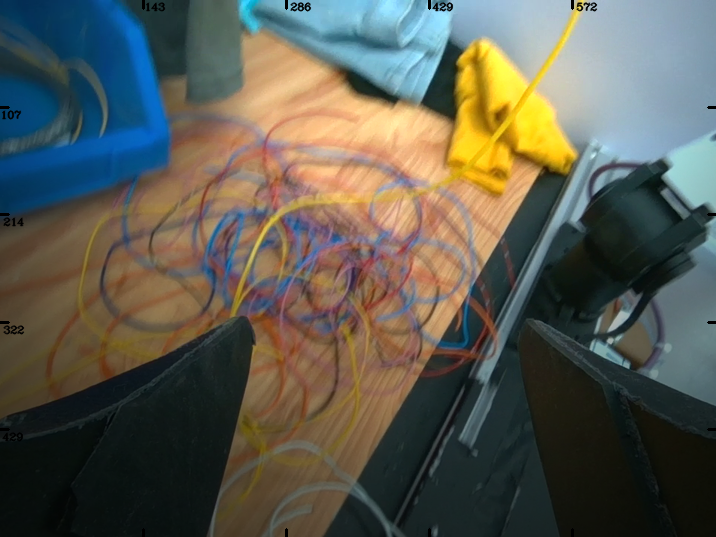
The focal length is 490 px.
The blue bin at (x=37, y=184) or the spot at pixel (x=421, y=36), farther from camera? spot at pixel (x=421, y=36)
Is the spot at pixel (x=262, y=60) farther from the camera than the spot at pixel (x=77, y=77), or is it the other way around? spot at pixel (x=262, y=60)
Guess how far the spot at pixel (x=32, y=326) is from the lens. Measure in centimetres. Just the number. 30.4
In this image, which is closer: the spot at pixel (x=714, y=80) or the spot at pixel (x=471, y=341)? spot at pixel (x=471, y=341)
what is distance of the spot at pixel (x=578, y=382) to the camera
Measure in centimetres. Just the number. 10.0
